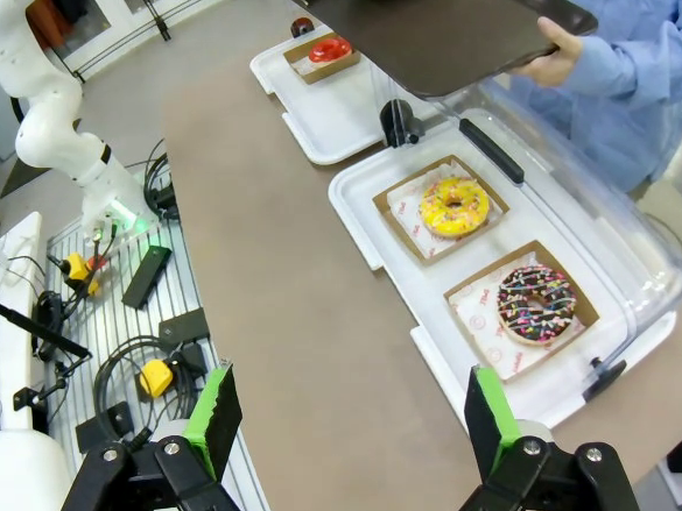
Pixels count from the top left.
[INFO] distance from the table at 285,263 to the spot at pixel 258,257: 48 millimetres.
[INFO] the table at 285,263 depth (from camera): 608 millimetres.
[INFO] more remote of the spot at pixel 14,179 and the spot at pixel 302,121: The spot at pixel 14,179.
